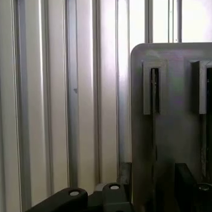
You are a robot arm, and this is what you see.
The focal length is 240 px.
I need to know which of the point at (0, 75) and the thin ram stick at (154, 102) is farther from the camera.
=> point at (0, 75)
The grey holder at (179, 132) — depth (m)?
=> 0.171
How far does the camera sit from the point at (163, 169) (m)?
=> 0.176
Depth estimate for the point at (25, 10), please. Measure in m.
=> 0.190
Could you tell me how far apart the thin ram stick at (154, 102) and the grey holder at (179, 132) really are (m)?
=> 0.040
